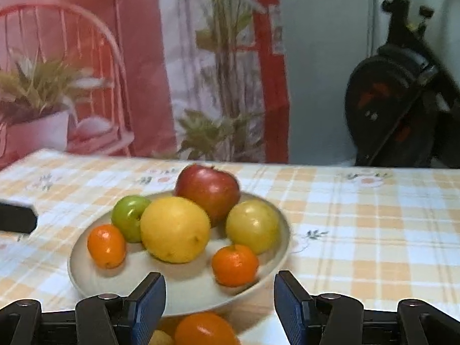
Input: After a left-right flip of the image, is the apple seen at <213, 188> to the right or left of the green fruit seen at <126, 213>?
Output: Left.
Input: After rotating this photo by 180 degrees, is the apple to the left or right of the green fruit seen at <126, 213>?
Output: Left.
